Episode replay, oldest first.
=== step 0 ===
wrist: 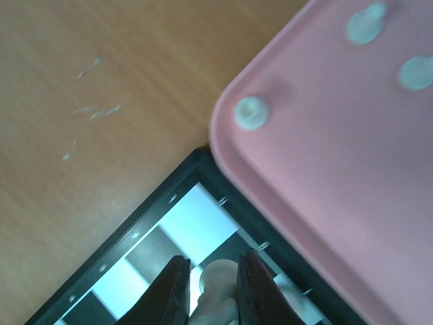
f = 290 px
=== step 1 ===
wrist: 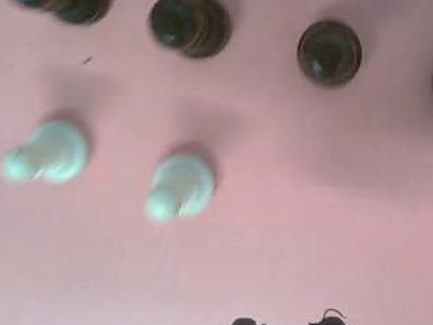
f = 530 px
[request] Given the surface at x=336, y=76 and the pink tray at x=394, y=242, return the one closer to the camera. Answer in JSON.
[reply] {"estimate": "surface at x=336, y=76"}
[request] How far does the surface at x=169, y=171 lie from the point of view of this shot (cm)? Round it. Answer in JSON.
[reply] {"estimate_cm": 14}
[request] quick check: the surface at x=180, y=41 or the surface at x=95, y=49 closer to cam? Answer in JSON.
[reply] {"estimate": "surface at x=180, y=41"}
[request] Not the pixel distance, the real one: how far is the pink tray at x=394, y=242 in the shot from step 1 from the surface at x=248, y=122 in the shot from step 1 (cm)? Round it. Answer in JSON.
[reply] {"estimate_cm": 5}
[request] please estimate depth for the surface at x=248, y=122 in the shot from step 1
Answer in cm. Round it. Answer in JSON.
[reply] {"estimate_cm": 14}
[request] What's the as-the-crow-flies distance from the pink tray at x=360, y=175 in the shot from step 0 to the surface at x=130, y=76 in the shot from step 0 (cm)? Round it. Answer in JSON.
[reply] {"estimate_cm": 14}
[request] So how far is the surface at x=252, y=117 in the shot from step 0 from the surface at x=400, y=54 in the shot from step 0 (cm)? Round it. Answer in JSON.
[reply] {"estimate_cm": 8}
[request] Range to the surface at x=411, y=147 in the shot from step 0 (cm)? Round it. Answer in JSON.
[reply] {"estimate_cm": 15}
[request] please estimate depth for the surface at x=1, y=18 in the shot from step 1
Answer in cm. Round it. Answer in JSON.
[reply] {"estimate_cm": 15}
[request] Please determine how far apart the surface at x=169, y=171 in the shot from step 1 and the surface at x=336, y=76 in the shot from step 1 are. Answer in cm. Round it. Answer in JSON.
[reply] {"estimate_cm": 5}
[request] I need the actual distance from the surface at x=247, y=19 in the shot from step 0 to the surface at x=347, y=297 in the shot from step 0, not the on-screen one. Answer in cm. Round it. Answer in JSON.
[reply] {"estimate_cm": 16}
